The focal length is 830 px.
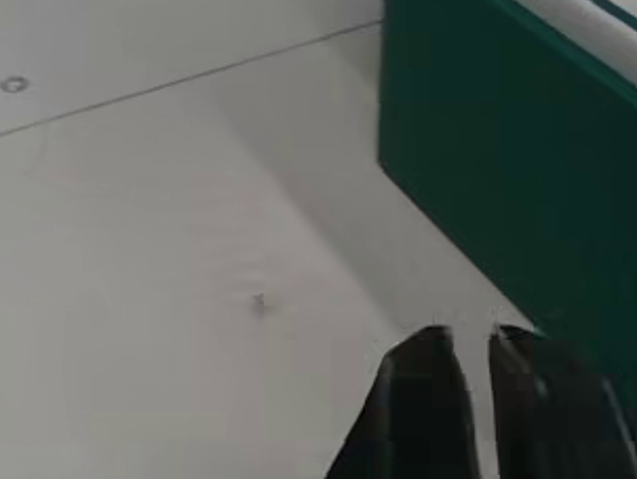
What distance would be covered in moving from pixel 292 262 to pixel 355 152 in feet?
0.125

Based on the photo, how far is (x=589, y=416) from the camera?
72mm

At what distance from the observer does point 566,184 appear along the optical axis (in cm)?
13.6

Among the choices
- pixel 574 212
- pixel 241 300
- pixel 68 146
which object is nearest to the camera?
pixel 574 212

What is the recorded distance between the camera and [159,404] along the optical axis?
148 mm

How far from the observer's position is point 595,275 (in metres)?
0.137

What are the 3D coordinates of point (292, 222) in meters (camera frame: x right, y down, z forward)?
(-0.005, -0.004, 0.181)

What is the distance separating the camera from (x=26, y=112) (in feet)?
0.688

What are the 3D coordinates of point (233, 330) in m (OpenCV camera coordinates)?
(-0.016, 0.017, 0.160)

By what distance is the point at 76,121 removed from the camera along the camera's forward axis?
8.15 inches

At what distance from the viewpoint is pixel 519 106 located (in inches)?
5.53

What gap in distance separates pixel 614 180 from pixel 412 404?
0.067 metres

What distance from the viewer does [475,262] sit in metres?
0.171

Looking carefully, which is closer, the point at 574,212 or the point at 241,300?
the point at 574,212

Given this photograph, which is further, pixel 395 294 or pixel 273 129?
pixel 273 129

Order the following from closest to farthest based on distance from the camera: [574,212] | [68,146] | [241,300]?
[574,212] < [241,300] < [68,146]

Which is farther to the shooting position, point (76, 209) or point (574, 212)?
point (76, 209)

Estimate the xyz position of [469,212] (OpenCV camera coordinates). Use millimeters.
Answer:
(30, -5, 166)

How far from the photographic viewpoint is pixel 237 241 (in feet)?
0.581

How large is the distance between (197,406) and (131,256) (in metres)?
0.041

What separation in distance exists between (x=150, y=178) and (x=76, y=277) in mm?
32

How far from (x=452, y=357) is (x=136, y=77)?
15.9cm
